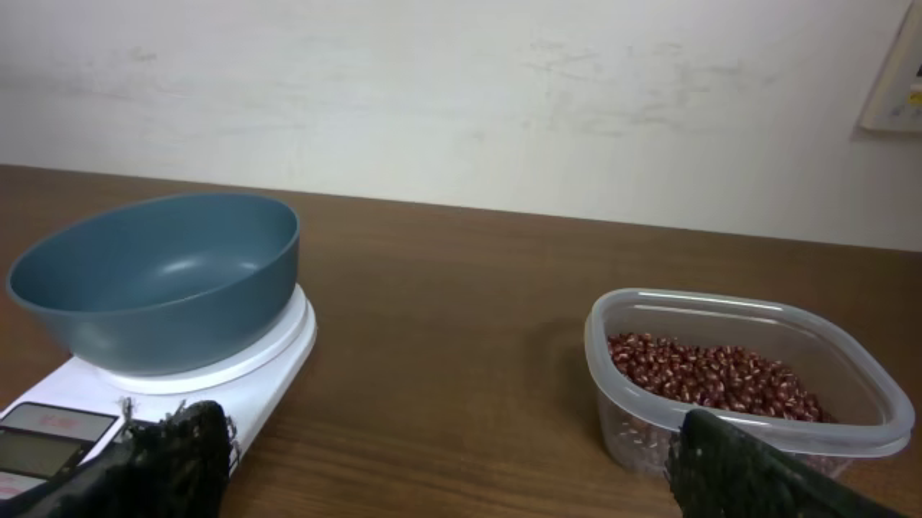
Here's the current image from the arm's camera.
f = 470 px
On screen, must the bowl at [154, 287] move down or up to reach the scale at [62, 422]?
down
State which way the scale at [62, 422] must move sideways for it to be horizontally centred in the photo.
right
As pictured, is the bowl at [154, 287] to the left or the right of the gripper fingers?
left
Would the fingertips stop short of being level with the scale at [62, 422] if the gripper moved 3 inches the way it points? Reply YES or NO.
YES
